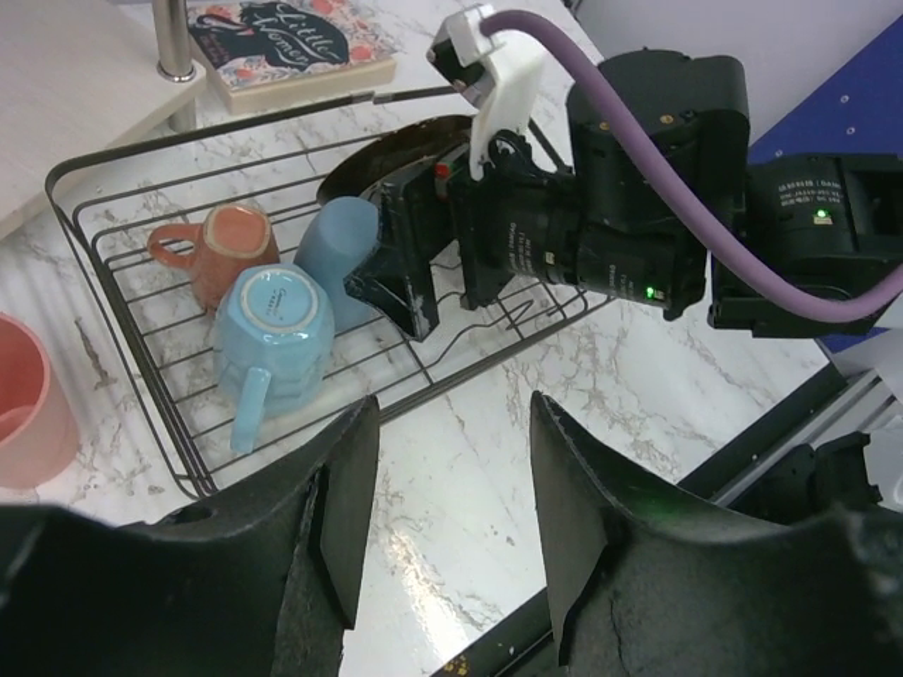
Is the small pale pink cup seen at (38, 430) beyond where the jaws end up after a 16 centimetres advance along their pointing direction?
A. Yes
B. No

B

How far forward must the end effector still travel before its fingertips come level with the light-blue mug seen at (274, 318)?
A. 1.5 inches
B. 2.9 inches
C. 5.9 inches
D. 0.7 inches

C

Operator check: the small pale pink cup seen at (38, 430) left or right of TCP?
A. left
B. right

A

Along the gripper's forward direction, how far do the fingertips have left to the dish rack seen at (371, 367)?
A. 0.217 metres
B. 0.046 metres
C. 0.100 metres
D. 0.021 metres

A

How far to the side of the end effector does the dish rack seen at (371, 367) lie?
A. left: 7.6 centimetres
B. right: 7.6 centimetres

A

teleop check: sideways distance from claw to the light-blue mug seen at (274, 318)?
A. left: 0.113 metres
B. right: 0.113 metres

A

